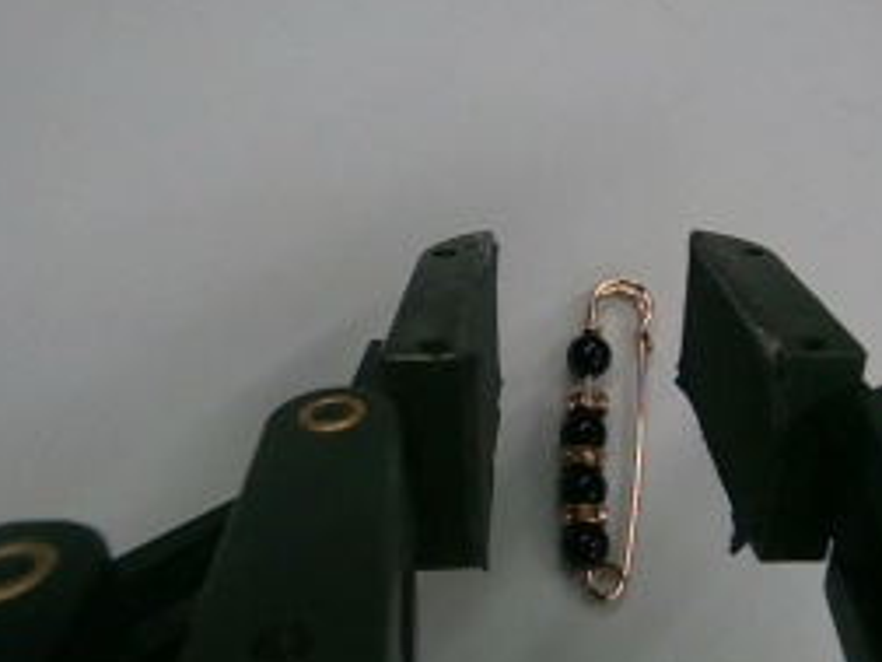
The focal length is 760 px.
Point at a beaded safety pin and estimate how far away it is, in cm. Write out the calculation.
Pixel: (586, 408)
Opposite edges: (591, 593), (615, 282)
Span in pixels = √((615 − 591)² + (593 − 282)²) = 312 px
Physical span ≈ 5.4 cm
Depth = focal length × physical span / span in pixels = 760 × 5.4 / 312 = 13.2 cm
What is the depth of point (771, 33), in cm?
17.1
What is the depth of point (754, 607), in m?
0.121
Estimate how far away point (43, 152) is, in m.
0.133
